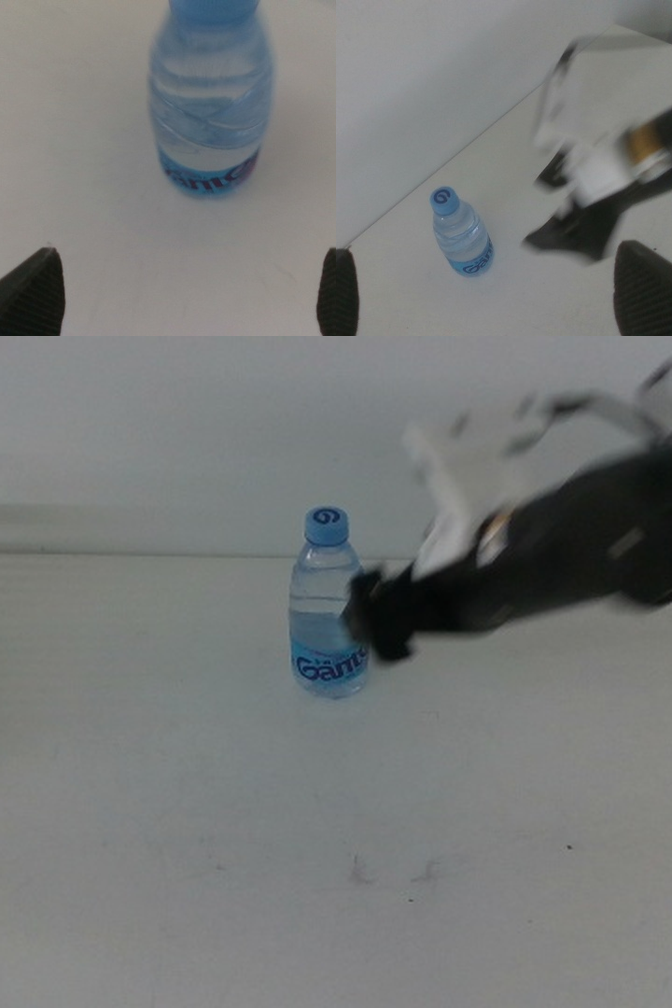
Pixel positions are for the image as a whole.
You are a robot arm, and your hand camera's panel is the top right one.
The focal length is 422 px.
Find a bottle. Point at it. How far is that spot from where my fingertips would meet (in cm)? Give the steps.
Where the fingertips would meet: at (485, 278), depth ≈ 11.9 cm
Bottle: at (463, 232), depth ≈ 51.6 cm
Ahead = object depth - fingertip depth = 51.6 - 11.9 = 39.7 cm
Right of the fingertips ≈ -1.3 cm
Down from the fingertips ≈ 4.8 cm
Distance = √(ahead² + right² + down²) = √(39.7² + (-1.3)² + 4.8²) = 40.0 cm
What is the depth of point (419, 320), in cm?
58.7
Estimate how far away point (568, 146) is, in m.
0.36
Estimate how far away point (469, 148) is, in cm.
76.4
